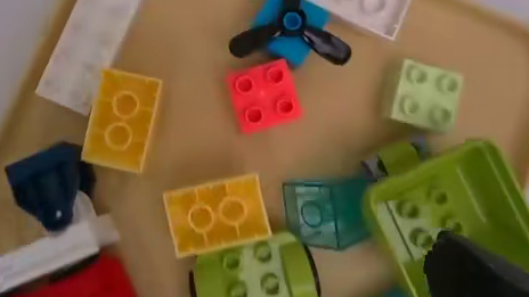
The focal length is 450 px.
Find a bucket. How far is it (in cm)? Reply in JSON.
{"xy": [469, 199], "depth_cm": 21.8}
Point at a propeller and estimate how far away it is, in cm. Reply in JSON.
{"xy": [293, 22], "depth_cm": 22.4}
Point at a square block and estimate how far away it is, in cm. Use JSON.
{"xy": [265, 96], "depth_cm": 22.7}
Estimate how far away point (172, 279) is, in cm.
24.0
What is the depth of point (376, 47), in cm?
24.8
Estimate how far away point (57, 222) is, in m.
0.21
